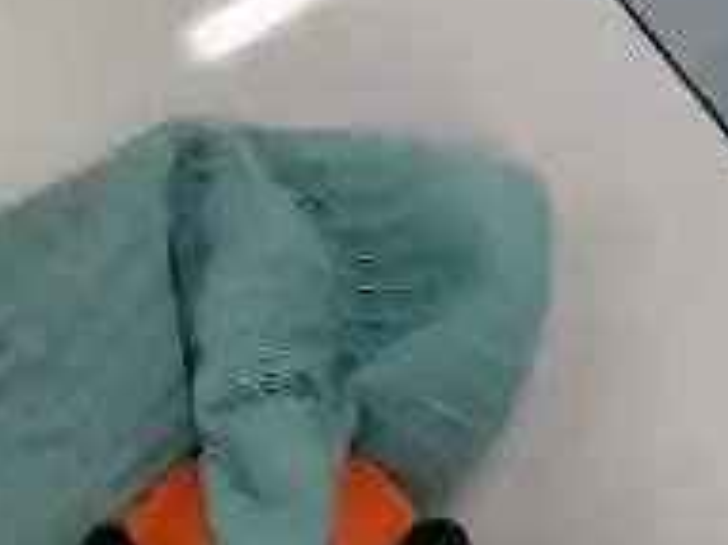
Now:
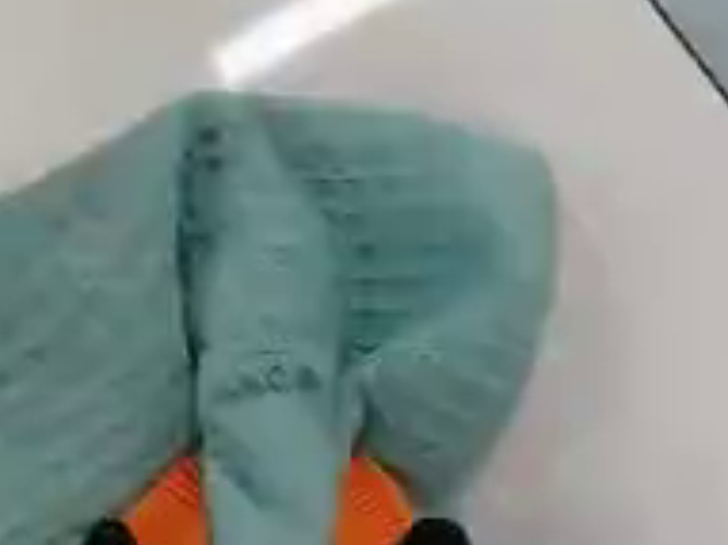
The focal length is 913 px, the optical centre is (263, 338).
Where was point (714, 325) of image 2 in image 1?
[583, 181]
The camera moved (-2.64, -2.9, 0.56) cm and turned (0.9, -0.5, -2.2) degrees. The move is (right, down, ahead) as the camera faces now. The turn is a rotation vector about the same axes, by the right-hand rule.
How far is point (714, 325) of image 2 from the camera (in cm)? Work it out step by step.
Match in image 1: (583, 181)
Lens distortion: small
With the camera's turn undone = (583, 181) rotated by (-0.9, 0.5, 2.2) degrees = (597, 208)
Parallax in x = 597 - 714 = -117 px
Pixels from centre = 597 - 263 = 334 px
Depth = (focal length × move right - pixels from centre × move ahead) / parallax = (913 × (-2.64) - 334 × 0.56) / (-117) = (-2410.32 - 187.04) / (-117) = -2597.36 / (-117) = 22.2 cm
